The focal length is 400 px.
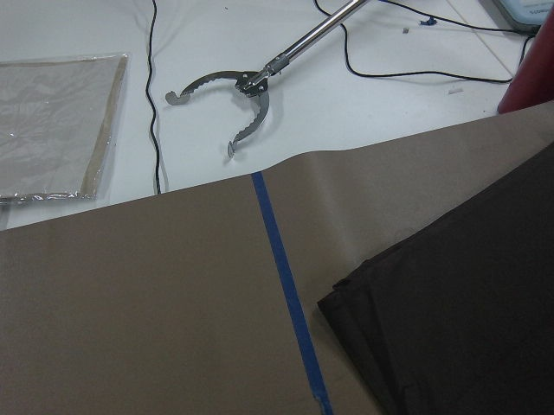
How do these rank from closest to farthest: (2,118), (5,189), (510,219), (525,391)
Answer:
(525,391), (510,219), (5,189), (2,118)

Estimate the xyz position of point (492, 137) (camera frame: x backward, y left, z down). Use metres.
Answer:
(-0.390, -0.208, -0.070)

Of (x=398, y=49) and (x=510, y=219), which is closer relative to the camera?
(x=510, y=219)

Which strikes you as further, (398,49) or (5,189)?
(398,49)

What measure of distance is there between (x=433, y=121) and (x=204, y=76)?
33.2 centimetres

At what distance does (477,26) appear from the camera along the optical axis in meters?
0.654

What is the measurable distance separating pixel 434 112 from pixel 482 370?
0.380m

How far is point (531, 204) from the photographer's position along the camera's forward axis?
34.7cm

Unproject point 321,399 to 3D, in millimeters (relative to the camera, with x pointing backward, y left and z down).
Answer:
(-277, -30, 130)

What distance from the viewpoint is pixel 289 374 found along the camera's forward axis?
0.286 m

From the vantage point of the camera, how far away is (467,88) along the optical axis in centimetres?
58.2

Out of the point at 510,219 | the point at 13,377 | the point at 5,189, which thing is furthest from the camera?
the point at 5,189

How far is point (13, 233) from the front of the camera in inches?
14.24

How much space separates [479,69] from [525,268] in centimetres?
39.6

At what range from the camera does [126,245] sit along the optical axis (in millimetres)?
349

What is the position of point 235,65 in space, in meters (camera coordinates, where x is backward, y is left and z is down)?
(-0.631, 0.065, -0.227)

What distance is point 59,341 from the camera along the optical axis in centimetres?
30.8

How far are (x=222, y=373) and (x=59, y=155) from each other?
0.397 metres

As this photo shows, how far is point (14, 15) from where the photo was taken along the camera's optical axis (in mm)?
729

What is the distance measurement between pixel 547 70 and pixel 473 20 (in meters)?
0.255

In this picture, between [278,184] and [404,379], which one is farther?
[278,184]

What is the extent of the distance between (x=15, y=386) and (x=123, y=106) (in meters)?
0.412

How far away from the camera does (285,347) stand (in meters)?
0.297
